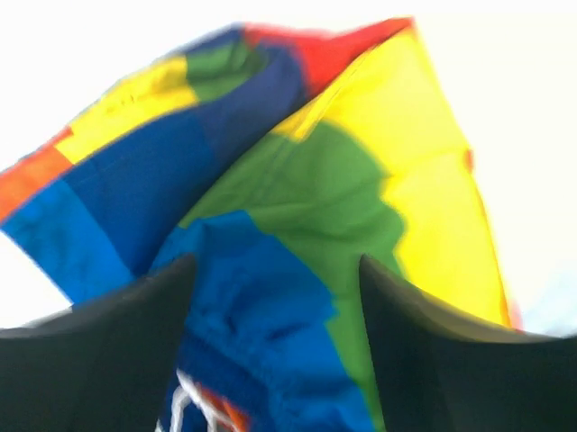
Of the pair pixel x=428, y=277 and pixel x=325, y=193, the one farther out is pixel x=428, y=277.
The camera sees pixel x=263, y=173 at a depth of 202 mm.
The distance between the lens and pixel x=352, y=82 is 219 mm.
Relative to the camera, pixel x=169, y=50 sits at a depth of 203 mm.
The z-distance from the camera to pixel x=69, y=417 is 70 mm.
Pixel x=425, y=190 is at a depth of 246 mm.
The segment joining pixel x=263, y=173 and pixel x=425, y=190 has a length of 119 mm.
